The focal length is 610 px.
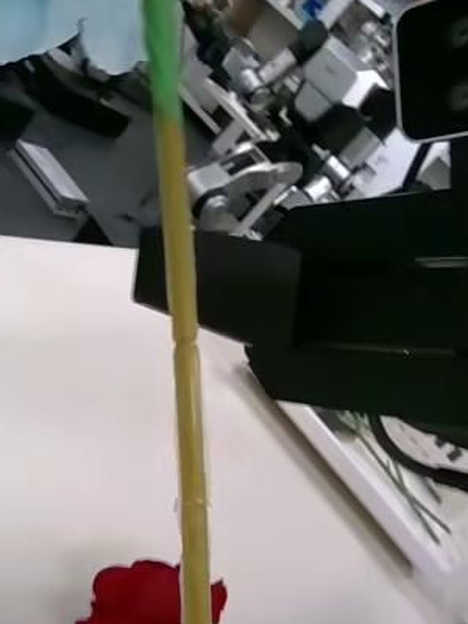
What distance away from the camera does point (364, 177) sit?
10.104ft

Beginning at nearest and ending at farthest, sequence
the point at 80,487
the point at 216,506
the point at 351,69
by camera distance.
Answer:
1. the point at 80,487
2. the point at 216,506
3. the point at 351,69

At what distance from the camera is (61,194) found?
254.9 cm

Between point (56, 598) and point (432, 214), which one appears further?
point (56, 598)

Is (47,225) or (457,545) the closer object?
(457,545)

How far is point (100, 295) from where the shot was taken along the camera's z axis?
632 millimetres

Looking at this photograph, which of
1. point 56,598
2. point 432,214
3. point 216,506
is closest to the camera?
point 432,214

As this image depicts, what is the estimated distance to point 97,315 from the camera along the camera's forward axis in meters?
0.592

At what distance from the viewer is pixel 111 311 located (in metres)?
0.621

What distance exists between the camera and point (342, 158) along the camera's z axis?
2.246 metres

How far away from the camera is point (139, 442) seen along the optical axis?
48.5cm

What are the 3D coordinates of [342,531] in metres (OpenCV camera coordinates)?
(0.111, 0.225, 0.616)

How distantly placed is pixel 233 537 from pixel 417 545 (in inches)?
9.93

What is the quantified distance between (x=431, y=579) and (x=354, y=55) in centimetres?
195.7

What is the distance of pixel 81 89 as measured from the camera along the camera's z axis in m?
3.702

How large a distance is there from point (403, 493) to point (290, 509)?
0.264m

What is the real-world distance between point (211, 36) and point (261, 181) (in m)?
0.506

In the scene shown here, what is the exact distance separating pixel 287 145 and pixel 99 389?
194.2 centimetres

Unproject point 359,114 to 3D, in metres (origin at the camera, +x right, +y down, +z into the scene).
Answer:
(0.425, -0.670, 2.169)

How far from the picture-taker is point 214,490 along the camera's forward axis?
0.509 metres

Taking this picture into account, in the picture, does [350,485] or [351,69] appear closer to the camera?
[350,485]

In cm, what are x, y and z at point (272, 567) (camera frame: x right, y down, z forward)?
(3.1, 20.8, 48.5)

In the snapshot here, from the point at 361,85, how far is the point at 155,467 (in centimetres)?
195.1
